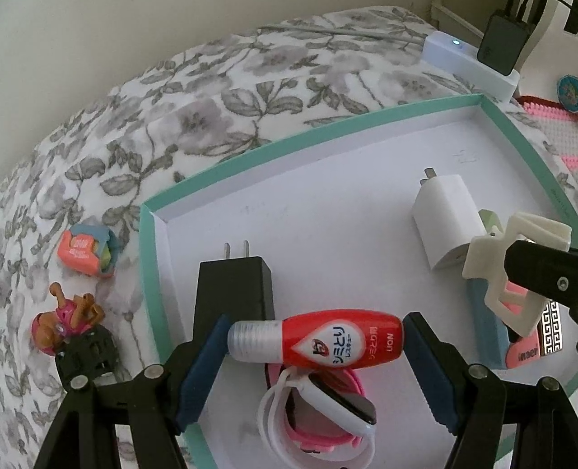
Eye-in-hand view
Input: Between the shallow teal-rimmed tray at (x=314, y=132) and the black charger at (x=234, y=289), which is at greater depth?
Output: The shallow teal-rimmed tray
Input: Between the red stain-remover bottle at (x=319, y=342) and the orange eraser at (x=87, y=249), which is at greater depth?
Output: The orange eraser
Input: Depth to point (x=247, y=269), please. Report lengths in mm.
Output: 145 mm
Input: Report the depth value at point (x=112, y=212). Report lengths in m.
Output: 0.217 m
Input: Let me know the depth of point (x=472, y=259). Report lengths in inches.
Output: 4.5 in
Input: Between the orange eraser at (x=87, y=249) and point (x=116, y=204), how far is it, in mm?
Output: 54 mm
